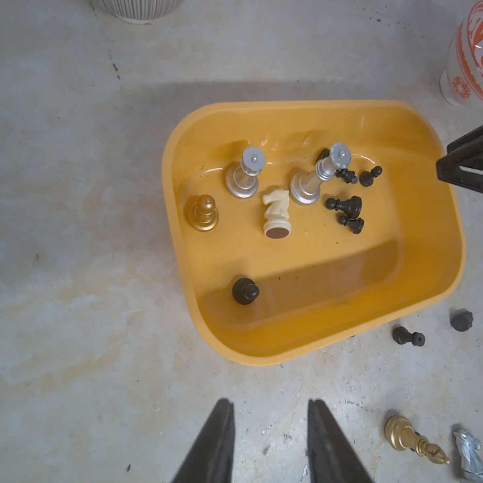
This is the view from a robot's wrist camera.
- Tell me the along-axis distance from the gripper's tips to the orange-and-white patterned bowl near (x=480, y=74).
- about 27.4 centimeters
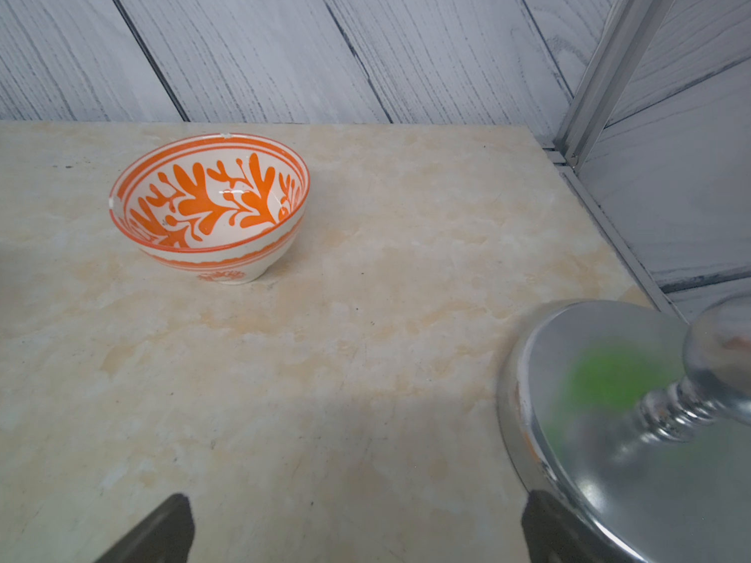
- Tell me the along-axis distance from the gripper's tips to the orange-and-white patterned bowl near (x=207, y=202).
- about 17.8 centimeters
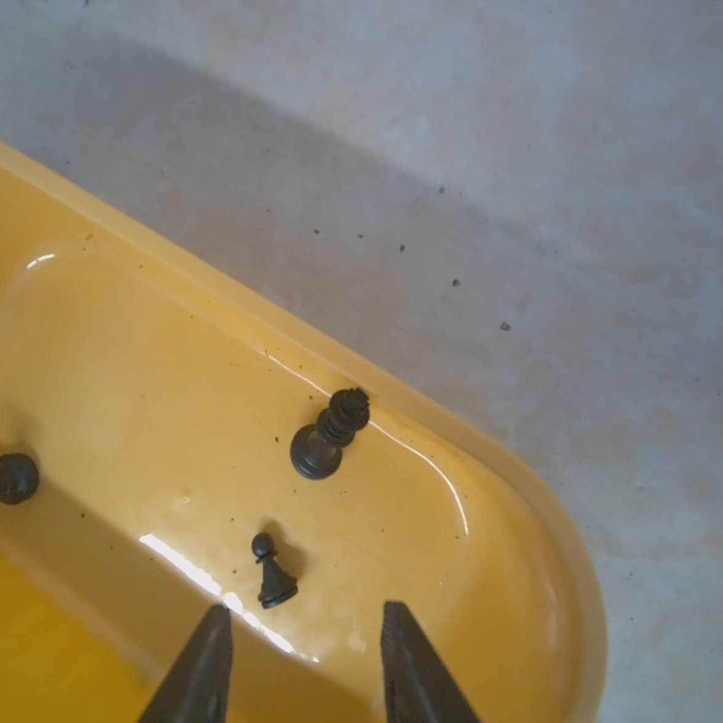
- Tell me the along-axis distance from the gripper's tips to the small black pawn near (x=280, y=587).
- about 4.4 centimeters
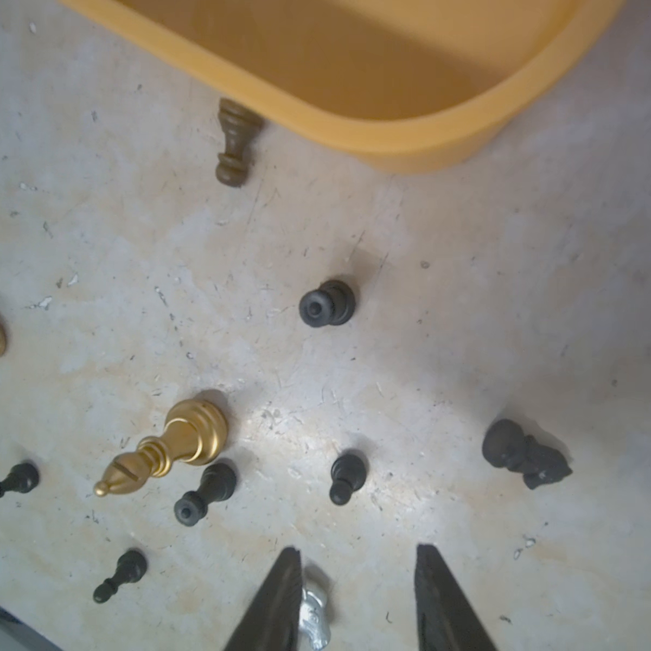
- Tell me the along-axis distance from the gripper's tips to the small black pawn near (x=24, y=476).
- about 8.3 centimeters
